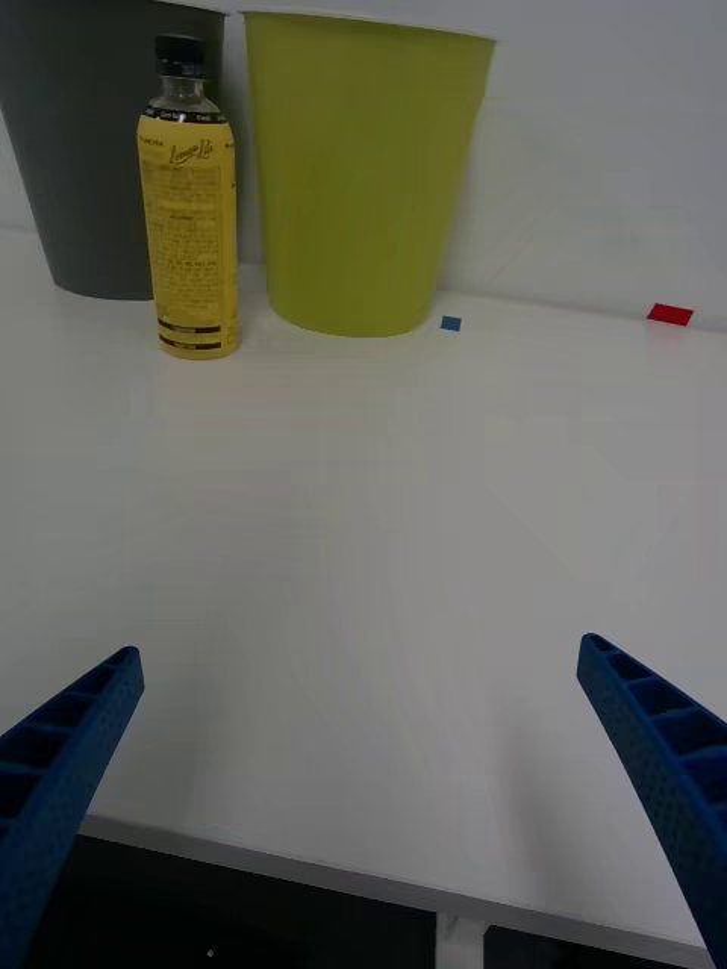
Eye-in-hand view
### Do you know how wide the yellow plastic bottle seen at 188,221 is? Answer in mm.
65mm wide.

### Estimate the distance between the camera and the gray bin seen at 91,153. Answer in mm.
Roughly 473mm.

### What's the range from the camera to the yellow plastic bottle seen at 188,221? Answer in mm.
404mm.

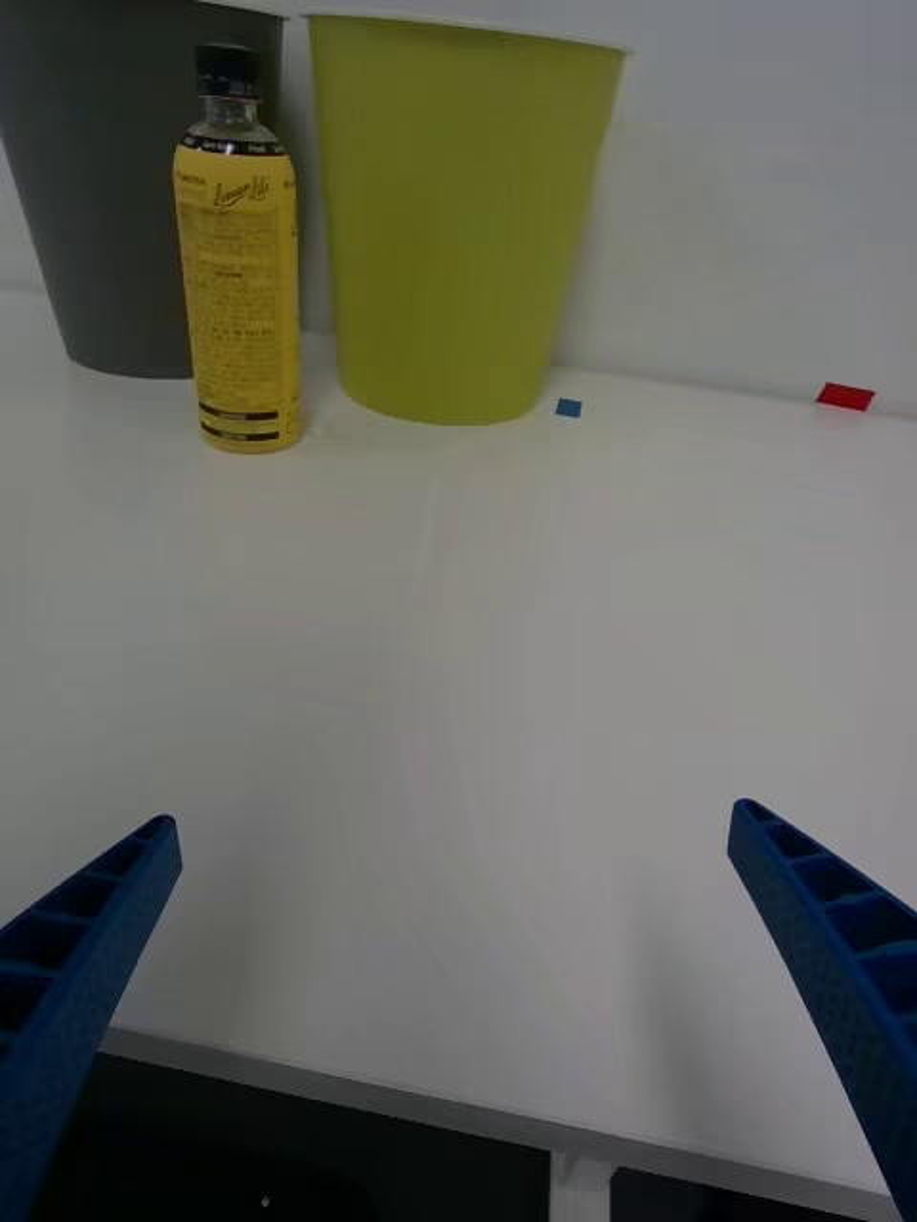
### Do you know how wide the yellow bottle seen at 237,266 is? Answer in mm.
65mm wide.

### Estimate the distance between the camera and the yellow bottle seen at 237,266. Answer in mm.
Roughly 401mm.

### What's the range from the camera to the light green bin seen at 459,210? Answer in mm.
444mm.

